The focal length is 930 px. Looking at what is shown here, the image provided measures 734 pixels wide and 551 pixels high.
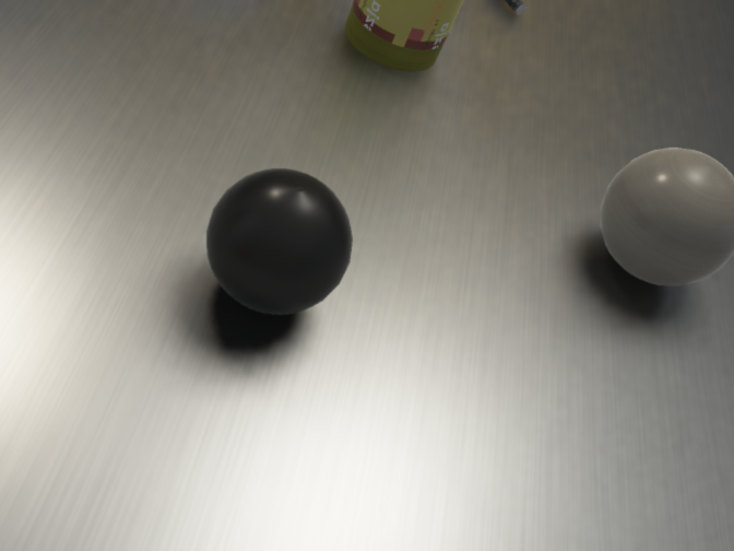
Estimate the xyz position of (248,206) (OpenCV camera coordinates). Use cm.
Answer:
(-4.3, -2.5, 33.8)

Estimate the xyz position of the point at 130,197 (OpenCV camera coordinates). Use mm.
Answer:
(-100, -33, 391)

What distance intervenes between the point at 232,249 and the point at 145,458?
80mm

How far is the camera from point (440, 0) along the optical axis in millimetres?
498

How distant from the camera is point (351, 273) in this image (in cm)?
40.4

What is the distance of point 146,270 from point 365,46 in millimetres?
218

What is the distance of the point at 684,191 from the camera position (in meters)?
0.423

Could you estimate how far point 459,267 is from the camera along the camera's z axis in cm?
43.1

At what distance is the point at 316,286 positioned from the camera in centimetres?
34.5

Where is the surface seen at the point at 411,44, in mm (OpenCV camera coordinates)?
(24, -127, 515)

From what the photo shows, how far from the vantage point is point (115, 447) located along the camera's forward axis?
311 millimetres

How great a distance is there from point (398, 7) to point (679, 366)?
235 millimetres

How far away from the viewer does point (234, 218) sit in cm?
33.8

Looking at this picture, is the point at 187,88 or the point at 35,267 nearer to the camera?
the point at 35,267

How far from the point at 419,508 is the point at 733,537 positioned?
0.444 feet

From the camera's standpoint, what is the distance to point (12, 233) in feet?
1.173

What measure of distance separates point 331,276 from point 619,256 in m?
0.168

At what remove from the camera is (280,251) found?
1.096 feet

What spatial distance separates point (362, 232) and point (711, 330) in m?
0.181
